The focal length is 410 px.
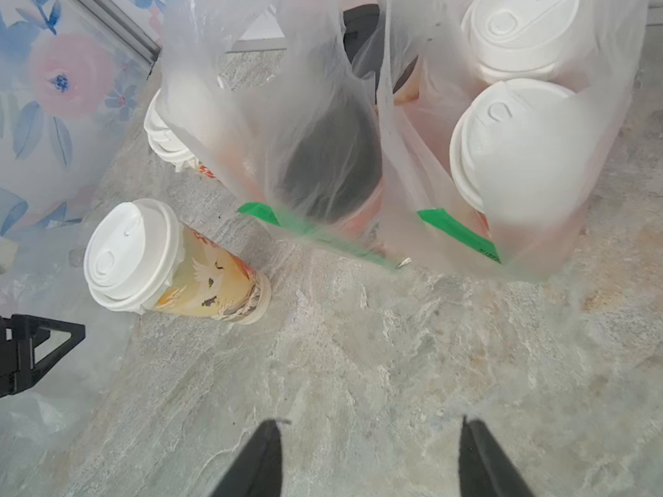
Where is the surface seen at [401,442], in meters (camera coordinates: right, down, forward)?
(0.066, 0.163, 0.388)

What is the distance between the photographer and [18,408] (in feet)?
1.86

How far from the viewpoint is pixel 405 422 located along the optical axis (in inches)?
15.41

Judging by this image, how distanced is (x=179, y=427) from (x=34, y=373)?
0.15 metres

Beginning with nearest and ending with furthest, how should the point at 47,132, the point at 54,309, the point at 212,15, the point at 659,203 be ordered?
the point at 212,15 < the point at 659,203 < the point at 54,309 < the point at 47,132

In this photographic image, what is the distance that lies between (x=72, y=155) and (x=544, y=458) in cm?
80.1

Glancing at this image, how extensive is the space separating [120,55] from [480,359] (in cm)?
79.0

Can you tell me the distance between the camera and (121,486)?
0.51m

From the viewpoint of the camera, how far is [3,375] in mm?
419

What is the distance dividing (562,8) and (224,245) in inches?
17.64

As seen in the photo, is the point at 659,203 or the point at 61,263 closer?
the point at 659,203

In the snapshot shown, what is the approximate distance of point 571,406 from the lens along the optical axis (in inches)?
13.15

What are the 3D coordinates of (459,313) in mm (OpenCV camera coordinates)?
(126, 57, 397)

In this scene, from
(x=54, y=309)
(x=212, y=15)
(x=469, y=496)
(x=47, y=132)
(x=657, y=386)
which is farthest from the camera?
(x=47, y=132)

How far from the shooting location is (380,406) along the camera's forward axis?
16.01 inches

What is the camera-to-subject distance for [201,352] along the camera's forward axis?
1.705 ft

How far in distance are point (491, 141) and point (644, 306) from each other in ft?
0.73

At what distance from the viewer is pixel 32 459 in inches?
23.01

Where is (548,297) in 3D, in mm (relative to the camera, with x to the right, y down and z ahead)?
(200, 41, 364)

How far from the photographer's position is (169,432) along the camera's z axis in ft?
1.66

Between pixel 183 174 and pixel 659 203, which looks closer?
pixel 659 203

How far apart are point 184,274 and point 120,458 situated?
27.6cm

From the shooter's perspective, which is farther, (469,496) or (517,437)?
(517,437)
